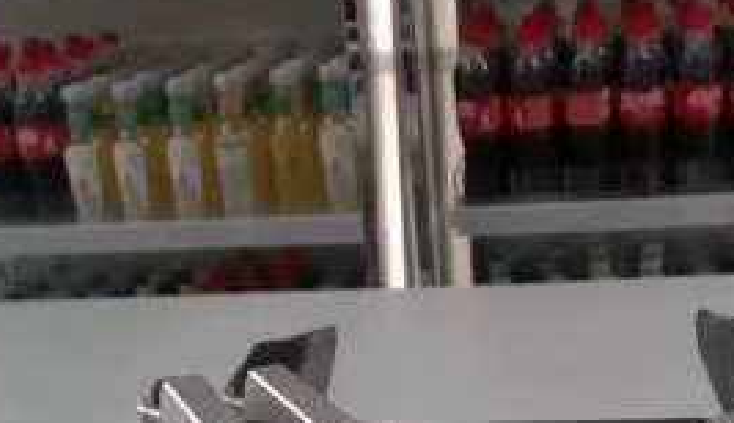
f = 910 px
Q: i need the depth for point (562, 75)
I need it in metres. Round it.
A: About 1.17 meters.
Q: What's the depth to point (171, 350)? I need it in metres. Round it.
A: About 0.64 meters.
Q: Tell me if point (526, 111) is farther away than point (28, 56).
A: No.
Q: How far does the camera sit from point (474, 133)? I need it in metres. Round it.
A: About 1.18 meters.
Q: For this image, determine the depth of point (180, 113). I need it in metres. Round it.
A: About 1.29 meters.
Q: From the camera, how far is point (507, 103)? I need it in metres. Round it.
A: About 1.18 meters.
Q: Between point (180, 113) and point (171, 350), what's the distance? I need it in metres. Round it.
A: About 0.69 meters.
